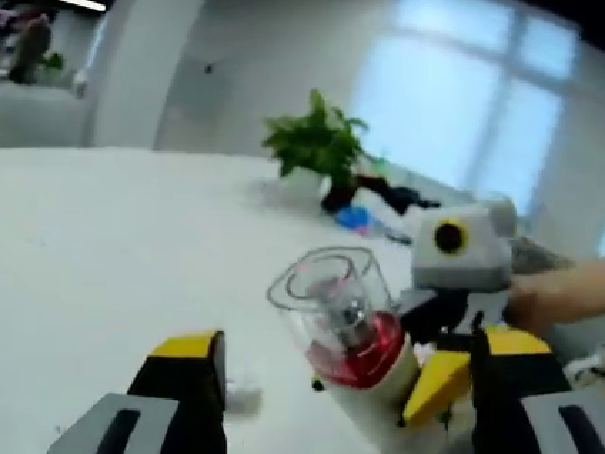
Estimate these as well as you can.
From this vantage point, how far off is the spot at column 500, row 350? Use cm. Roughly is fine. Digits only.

7

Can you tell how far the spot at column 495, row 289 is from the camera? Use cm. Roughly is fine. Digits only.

18

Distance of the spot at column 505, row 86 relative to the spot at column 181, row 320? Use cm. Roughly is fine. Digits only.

240

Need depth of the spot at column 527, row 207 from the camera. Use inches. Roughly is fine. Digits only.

70

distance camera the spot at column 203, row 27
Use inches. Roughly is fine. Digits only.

110

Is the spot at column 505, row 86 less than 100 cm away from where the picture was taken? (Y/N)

N

